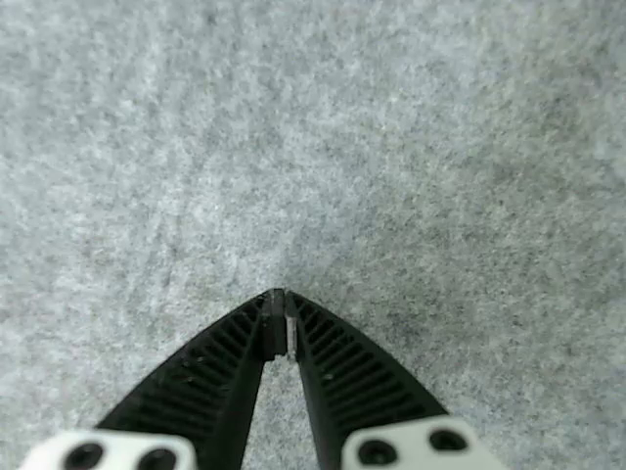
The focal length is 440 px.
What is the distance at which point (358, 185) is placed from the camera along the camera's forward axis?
12.1 cm

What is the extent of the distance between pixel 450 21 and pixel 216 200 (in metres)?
0.08

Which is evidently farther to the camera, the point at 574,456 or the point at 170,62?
the point at 574,456

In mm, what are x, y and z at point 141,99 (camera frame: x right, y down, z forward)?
(-42, -34, 117)

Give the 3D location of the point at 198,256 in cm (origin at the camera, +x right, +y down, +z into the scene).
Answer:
(-2.9, 0.7, 12.8)

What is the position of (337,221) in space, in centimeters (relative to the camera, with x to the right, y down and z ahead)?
(1.0, -0.2, 12.4)

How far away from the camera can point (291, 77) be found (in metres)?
0.12

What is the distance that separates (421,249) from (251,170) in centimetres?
5.2

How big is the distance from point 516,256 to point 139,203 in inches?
4.19

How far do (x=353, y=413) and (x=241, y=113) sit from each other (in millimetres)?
78

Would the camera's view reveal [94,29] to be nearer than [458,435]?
No

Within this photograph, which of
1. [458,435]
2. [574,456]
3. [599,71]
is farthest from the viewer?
[574,456]

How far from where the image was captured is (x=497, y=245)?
124 millimetres

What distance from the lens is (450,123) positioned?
11.7 centimetres

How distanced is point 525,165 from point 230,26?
0.09 metres

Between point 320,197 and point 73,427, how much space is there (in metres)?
0.11

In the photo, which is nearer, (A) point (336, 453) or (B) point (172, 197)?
(A) point (336, 453)

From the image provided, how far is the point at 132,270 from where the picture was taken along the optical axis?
5.09 inches

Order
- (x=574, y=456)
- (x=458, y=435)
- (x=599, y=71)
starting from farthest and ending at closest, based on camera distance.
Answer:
(x=574, y=456) > (x=599, y=71) > (x=458, y=435)

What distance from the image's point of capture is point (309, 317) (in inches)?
4.43

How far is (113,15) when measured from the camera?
11.3 cm

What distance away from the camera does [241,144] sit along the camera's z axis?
0.392 ft

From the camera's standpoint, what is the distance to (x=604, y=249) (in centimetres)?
12.4
